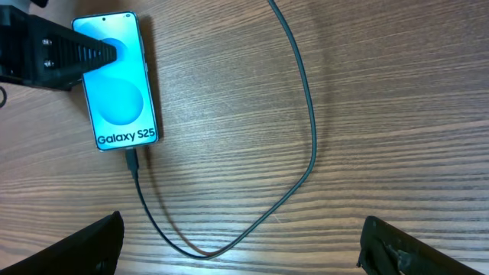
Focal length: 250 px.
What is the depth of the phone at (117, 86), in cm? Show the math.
Real span ~ 14.6 cm
Edge pixels: (103, 15), (129, 147)
Apparent span = sqrt((129 - 103)**2 + (147 - 15)**2) = 135 px
Distance from the camera = focal length * real span / apparent span = 250 * 14.6 / 135 = 27.0 cm
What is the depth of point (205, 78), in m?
0.257
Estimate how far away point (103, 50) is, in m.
0.260
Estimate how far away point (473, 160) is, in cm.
18.2
